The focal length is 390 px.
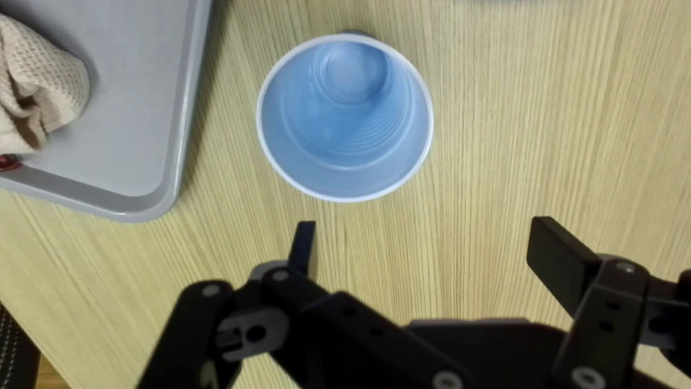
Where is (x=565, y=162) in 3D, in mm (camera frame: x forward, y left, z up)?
(339, -186, 24)

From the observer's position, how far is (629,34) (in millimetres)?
286

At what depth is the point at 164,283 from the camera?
0.430 metres

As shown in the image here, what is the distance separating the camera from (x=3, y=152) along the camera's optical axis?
0.312 m

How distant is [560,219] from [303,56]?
0.960 ft

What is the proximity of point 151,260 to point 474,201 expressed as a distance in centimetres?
33.2

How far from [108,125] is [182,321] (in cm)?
30.4

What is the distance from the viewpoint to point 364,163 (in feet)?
0.825

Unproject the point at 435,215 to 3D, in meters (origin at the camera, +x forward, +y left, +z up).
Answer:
(0.372, -0.082, -0.024)

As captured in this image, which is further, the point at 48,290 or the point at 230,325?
the point at 48,290

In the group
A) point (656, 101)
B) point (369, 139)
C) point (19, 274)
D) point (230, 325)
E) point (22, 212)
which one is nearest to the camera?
point (230, 325)

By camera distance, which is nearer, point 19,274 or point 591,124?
point 591,124

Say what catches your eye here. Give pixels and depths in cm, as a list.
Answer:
- blue cup (345, 123): 29.4 cm

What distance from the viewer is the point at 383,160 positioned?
9.66 inches

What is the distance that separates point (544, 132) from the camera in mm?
326

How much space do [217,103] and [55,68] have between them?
0.113 m

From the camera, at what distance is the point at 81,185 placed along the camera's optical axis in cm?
36.3

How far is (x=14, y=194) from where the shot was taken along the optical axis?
377mm
